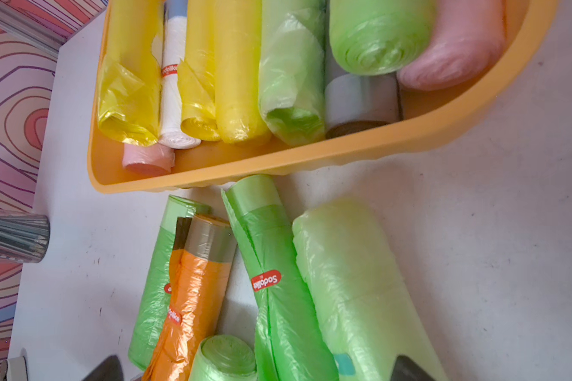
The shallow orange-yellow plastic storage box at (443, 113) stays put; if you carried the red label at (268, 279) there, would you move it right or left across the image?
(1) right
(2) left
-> (1) right
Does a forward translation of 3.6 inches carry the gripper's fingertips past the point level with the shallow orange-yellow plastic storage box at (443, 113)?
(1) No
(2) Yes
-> (2) Yes
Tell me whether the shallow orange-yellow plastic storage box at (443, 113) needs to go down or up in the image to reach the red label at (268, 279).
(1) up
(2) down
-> (2) down
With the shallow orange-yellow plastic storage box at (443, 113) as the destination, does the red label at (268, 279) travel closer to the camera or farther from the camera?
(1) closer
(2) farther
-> (1) closer
